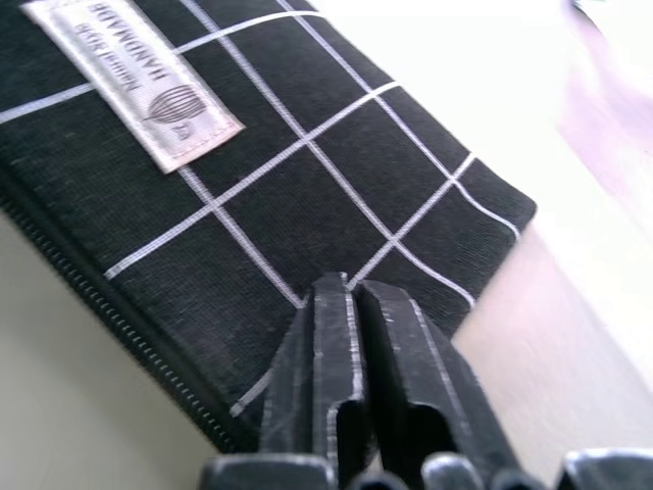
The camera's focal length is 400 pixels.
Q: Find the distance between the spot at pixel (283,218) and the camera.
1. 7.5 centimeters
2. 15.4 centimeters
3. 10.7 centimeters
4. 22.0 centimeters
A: 3
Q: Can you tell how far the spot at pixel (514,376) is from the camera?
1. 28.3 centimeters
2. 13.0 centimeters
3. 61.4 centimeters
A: 2
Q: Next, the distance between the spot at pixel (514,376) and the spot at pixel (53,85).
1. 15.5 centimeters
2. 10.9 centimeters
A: 1
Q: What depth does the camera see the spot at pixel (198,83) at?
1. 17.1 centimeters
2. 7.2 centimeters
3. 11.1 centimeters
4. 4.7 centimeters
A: 3
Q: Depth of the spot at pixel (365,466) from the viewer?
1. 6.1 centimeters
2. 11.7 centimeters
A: 1
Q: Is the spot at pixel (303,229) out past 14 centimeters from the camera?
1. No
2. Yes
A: 1
